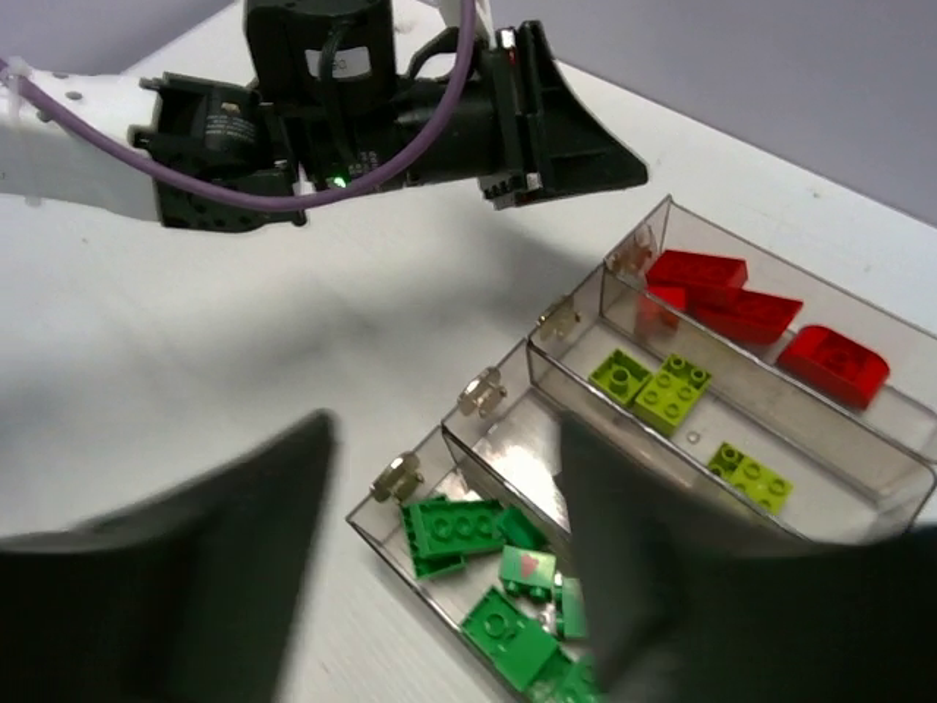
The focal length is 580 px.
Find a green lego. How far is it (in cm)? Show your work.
Pixel: (668, 396)
Opposite edges: (651, 380), (691, 407)
Size in the image = √((691 − 651)² + (407 − 380)²) = 48 px
Real size ≈ 3.1 cm
Distance = focal length × real size / size in the image = 580 × 3.1 / 48 = 37.5 cm
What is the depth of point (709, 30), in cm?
48.2
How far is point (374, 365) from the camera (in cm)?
46.1
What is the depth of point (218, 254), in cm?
55.1
